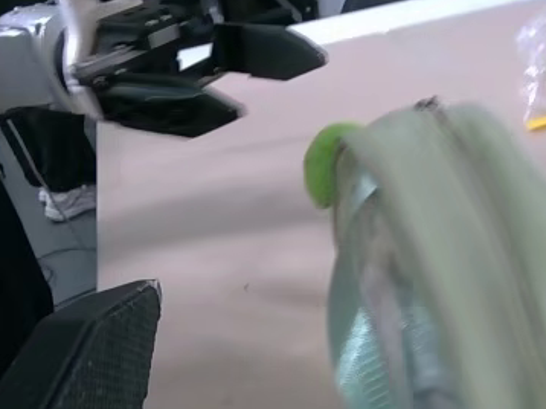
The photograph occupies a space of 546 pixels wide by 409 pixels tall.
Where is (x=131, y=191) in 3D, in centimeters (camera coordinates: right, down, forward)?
(-13.0, -1.2, 56.8)

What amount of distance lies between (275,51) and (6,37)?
0.146m

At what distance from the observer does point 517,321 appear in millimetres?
179

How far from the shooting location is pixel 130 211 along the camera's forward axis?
0.539 meters

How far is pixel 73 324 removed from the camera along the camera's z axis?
0.077 m

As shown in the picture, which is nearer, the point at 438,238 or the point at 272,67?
the point at 438,238

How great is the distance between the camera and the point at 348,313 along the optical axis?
26.8 centimetres

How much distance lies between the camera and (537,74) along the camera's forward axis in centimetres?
60.4

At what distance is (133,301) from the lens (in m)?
0.091

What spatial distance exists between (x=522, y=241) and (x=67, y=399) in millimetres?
171

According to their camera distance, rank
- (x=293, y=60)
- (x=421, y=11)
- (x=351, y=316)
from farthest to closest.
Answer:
1. (x=421, y=11)
2. (x=293, y=60)
3. (x=351, y=316)

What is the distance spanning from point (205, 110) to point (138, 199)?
0.271 metres

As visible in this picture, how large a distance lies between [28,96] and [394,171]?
222 millimetres

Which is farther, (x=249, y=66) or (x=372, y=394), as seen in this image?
(x=249, y=66)

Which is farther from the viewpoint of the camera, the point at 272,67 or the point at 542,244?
the point at 272,67

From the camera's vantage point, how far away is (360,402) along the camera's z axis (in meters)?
0.253

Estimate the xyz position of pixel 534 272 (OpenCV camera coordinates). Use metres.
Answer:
(0.085, 0.022, 0.189)

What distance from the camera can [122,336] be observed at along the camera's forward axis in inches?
3.35

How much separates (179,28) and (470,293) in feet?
0.665

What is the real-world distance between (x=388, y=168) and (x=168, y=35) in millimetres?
141

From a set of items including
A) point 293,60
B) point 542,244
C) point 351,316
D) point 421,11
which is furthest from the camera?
point 421,11

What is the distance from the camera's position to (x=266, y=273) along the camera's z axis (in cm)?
43.5

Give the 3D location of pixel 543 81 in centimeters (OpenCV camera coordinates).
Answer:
(27.0, -12.2, 58.9)
